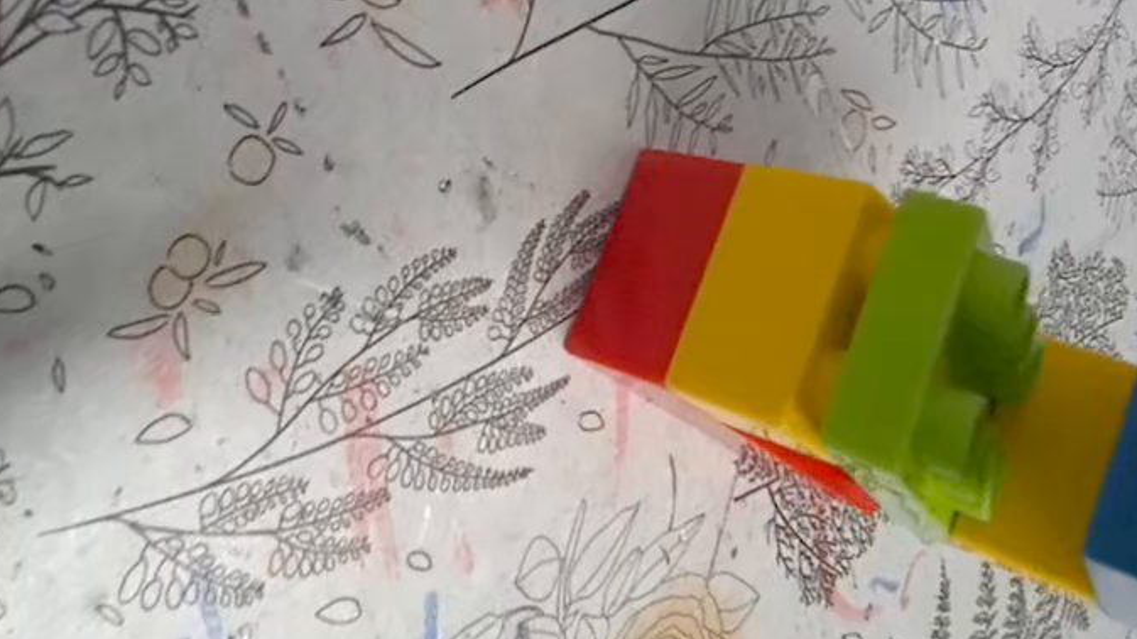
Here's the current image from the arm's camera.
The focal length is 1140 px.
- max dimension of the small yellow plastic brick near 805,234: 0.03 metres.
- the small yellow plastic brick near 805,234 width across: 0.02 metres.
- depth reading for the small yellow plastic brick near 805,234: 0.15 metres.
